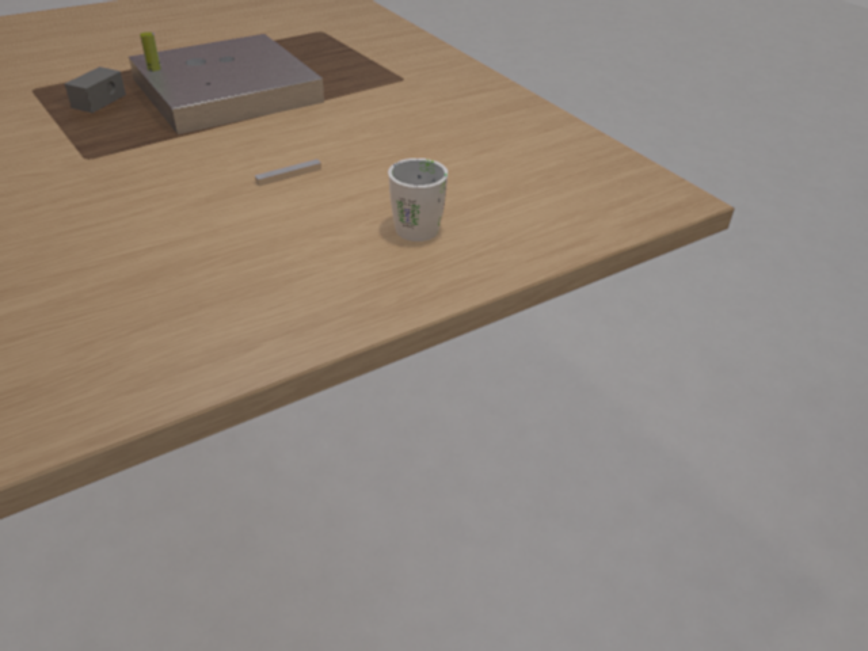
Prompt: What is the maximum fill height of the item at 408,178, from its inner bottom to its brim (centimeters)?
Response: approx. 6.2 cm

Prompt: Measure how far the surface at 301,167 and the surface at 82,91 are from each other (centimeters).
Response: approx. 32.2 cm

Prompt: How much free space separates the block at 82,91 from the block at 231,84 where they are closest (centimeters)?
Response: approx. 2.2 cm

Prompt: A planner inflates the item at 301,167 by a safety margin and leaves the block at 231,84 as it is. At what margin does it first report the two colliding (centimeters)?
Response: approx. 15.2 cm

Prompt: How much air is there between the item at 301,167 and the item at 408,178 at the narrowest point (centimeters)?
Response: approx. 13.6 cm

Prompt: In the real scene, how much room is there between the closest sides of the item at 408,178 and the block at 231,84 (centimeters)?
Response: approx. 29.3 cm

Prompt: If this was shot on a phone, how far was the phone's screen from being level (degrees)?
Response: approx. 50 deg

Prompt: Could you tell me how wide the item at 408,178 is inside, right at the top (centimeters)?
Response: approx. 5.1 cm

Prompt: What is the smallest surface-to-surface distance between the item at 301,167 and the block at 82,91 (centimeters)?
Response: approx. 28.3 cm

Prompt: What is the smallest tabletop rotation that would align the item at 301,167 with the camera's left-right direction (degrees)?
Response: approx. 33 deg

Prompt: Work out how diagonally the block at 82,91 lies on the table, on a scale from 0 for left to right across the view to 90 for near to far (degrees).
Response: approx. 68 deg

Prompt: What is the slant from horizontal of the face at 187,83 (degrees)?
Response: approx. 0 deg

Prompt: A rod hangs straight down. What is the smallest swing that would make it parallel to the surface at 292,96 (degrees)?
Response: approx. 0 deg

